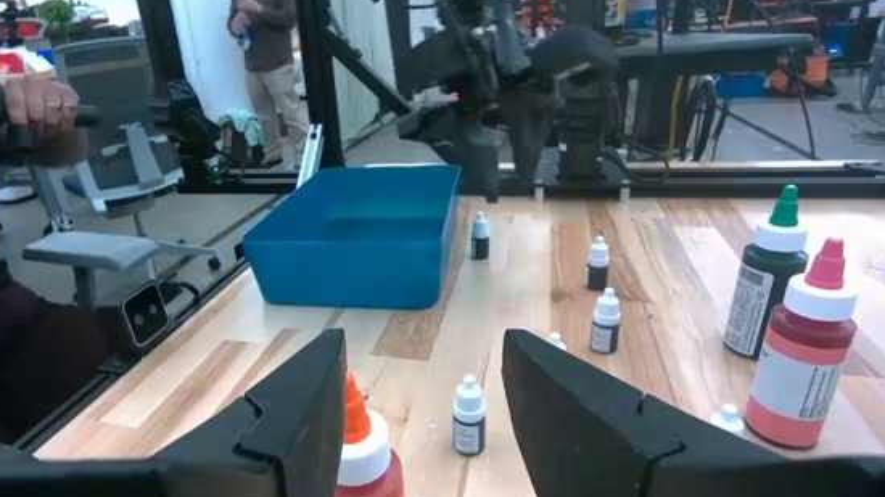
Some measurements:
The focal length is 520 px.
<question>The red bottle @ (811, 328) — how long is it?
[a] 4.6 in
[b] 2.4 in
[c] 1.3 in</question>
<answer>a</answer>
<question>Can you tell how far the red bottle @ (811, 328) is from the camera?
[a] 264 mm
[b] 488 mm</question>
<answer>a</answer>
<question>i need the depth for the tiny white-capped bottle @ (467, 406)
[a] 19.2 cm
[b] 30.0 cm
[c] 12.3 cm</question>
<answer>b</answer>
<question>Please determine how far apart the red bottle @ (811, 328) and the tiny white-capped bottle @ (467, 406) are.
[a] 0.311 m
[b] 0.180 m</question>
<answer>b</answer>
